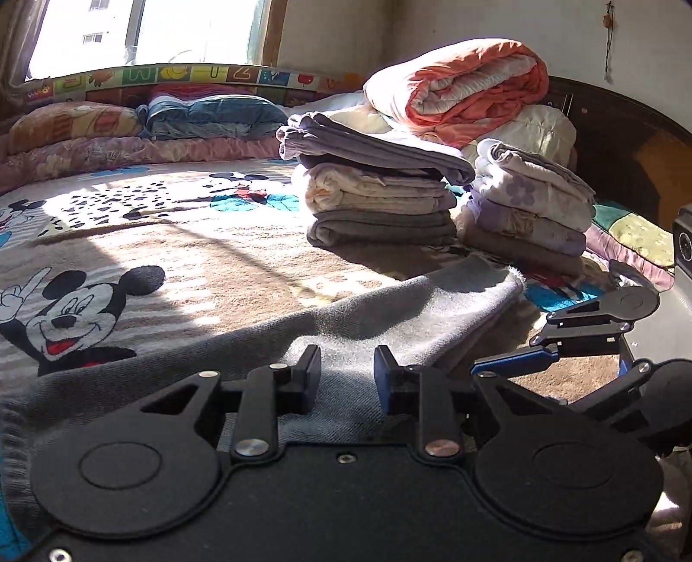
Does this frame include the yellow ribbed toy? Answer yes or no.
no
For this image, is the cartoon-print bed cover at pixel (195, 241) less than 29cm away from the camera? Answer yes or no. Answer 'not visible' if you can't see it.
no
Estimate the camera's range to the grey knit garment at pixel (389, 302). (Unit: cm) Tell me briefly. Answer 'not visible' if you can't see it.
Approximately 28.6cm.
